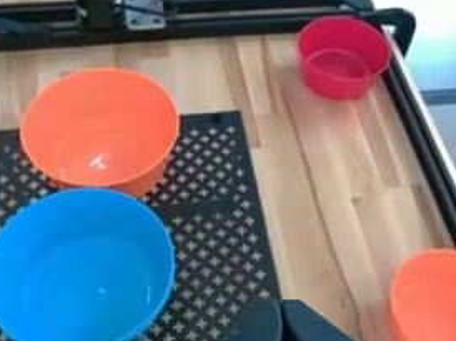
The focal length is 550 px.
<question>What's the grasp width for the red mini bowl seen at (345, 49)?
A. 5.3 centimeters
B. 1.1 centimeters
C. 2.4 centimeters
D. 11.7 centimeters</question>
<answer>D. 11.7 centimeters</answer>
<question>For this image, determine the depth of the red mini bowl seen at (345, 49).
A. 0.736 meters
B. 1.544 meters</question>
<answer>A. 0.736 meters</answer>
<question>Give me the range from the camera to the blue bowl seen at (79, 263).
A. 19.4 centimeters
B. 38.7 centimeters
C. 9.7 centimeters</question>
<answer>B. 38.7 centimeters</answer>
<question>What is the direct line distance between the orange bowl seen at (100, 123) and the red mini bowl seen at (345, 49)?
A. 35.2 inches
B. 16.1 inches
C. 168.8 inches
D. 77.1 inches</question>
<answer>B. 16.1 inches</answer>
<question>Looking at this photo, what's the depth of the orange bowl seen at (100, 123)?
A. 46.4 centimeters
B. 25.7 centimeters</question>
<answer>A. 46.4 centimeters</answer>
